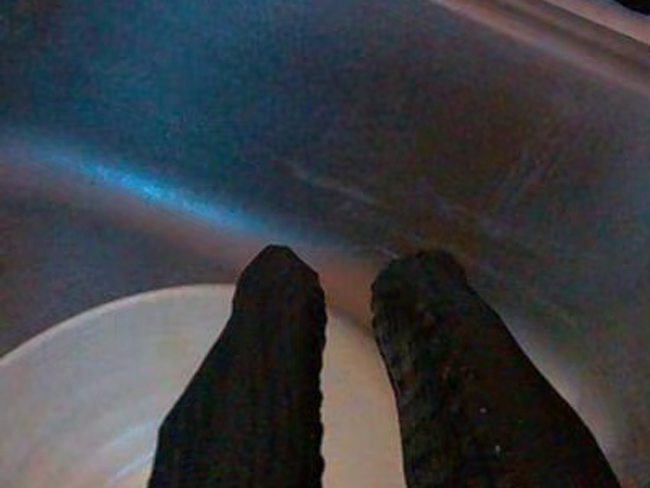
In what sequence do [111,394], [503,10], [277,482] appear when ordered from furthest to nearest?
[503,10] > [111,394] > [277,482]

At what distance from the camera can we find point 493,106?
1.019ft

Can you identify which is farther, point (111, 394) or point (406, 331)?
point (111, 394)

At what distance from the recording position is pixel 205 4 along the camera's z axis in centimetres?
30.1

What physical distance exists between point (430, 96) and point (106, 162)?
0.586 feet

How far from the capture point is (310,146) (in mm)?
339

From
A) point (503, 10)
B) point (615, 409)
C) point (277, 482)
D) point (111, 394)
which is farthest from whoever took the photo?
point (615, 409)

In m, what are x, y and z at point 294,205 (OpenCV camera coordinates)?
(-0.017, -0.022, 0.362)

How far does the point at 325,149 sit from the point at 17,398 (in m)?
0.20

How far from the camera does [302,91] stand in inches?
12.65

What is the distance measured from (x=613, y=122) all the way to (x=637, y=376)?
0.13m

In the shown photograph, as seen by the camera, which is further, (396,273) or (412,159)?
(412,159)

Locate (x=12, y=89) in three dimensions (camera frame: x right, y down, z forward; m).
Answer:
(-0.159, -0.079, 0.321)

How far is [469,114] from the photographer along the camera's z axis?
1.033 ft

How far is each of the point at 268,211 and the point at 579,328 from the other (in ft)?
0.60

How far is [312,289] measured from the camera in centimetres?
8.7

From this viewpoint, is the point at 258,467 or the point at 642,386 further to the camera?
the point at 642,386

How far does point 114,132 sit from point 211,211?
2.67 inches

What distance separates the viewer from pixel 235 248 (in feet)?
1.19

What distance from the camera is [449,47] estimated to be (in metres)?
0.30

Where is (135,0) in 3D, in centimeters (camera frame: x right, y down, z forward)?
(-9.1, -11.7, 30.2)

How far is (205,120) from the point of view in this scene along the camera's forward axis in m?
0.34

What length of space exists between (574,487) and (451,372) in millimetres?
17
